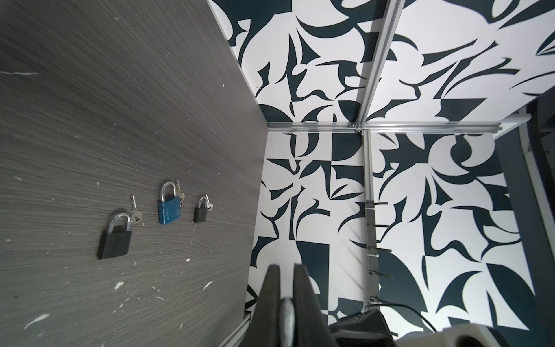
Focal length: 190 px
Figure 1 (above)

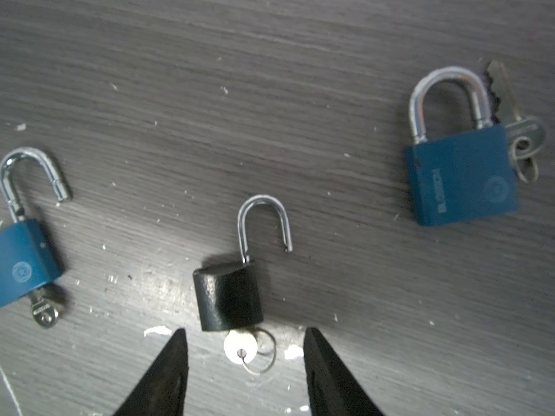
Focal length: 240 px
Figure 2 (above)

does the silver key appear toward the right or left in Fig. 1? left
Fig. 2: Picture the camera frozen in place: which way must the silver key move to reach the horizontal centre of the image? left
